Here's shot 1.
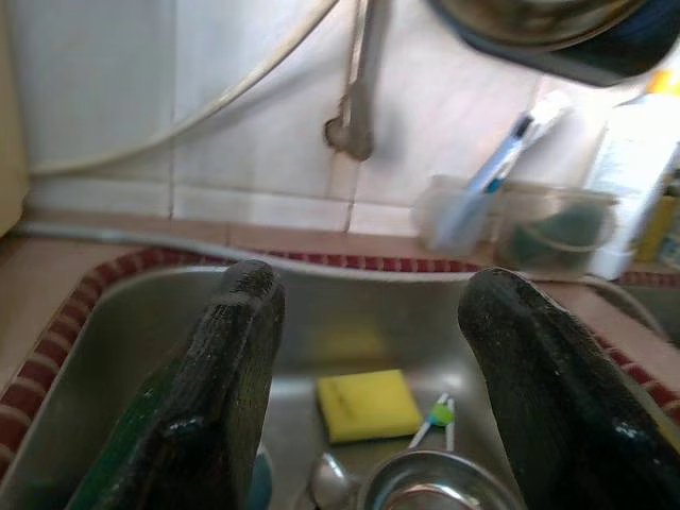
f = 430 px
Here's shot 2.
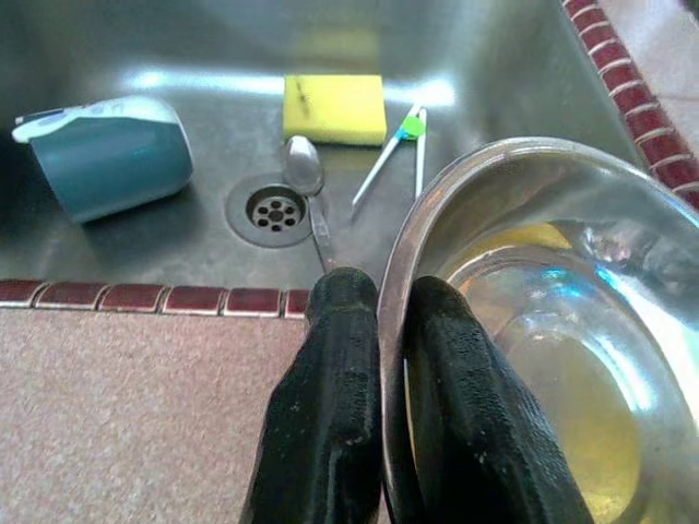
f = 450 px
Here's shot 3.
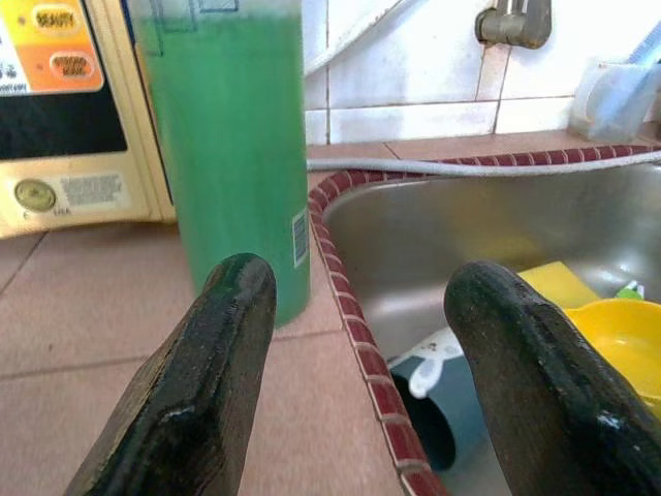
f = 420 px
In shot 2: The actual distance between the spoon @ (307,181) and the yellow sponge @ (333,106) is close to 7.9 centimetres.
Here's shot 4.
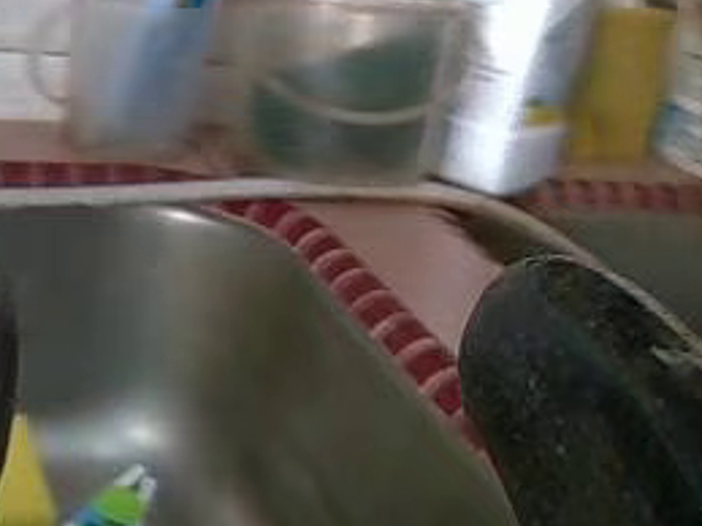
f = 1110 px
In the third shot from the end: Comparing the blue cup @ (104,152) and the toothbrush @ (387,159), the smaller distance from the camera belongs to the blue cup.
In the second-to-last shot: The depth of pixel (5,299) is 21.7 centimetres.
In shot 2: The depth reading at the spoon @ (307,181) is 37.4 centimetres.
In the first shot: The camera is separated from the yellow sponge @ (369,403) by 43.1 centimetres.
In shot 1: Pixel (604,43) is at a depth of 42.9 centimetres.
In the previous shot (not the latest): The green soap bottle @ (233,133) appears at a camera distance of 14.9 centimetres.
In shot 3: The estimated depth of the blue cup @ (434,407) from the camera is 26.8 centimetres.
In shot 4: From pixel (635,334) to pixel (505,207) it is 49.4 centimetres.
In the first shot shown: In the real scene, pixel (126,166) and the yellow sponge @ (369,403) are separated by 33.0 centimetres, point to point.
